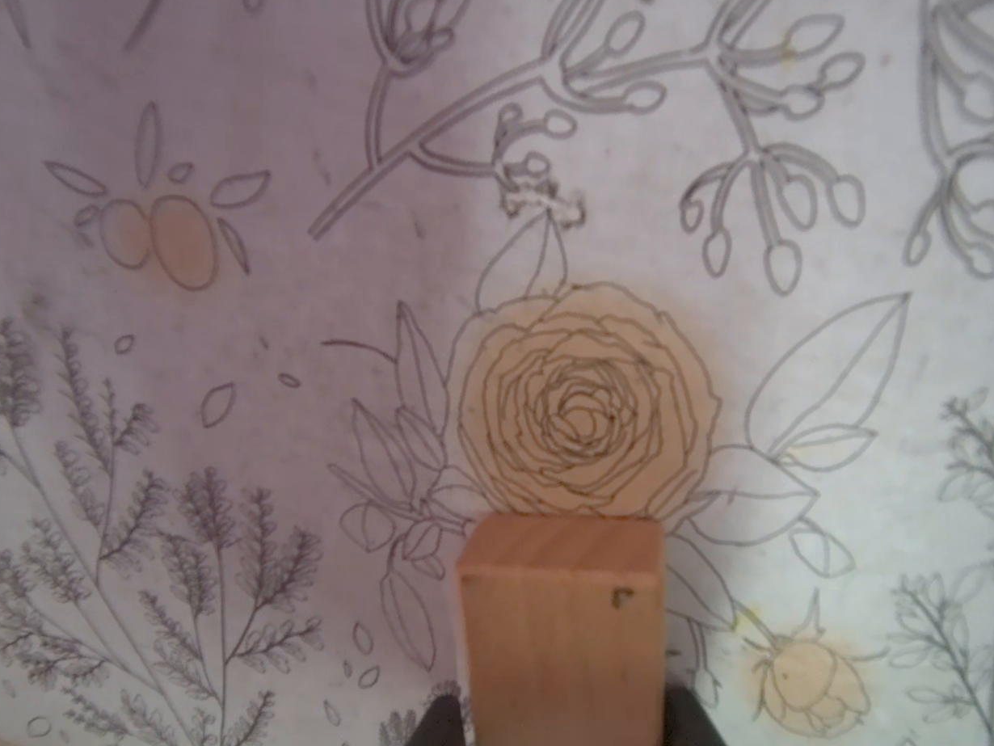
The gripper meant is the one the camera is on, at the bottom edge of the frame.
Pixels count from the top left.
Q1. From the wrist camera's point of view, how high or low is the short tan block @ x=561, y=657 relative to the gripper's aim?
Options: up by 1 inch | down by 1 inch
A1. up by 1 inch

Q2. Find the distance between the short tan block @ x=561, y=657 and the camera. A rough figure will do.
A2. 3 inches.

